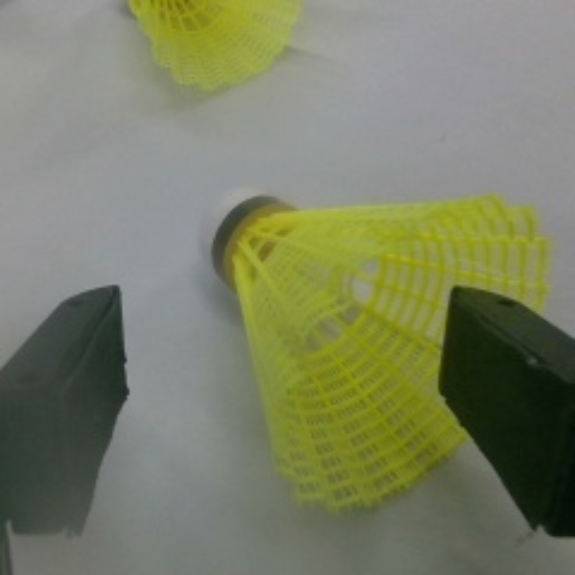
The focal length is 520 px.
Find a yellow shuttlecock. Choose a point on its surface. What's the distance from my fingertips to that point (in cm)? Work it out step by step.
Where the fingertips would meet: pixel (277, 317), depth ≈ 11.2 cm
Yellow shuttlecock: pixel (216, 39), depth ≈ 21.6 cm
Ahead = object depth - fingertip depth = 21.6 - 11.2 = 10.4 cm
Right of the fingertips ≈ -1.7 cm
Down from the fingertips ≈ -10.9 cm
Distance = √(ahead² + right² + down²) = √(10.4² + (-1.7)² + (-10.9)²) = 15.2 cm
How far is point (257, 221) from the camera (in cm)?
12.4
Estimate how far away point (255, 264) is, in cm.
11.1
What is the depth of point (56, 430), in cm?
6.4
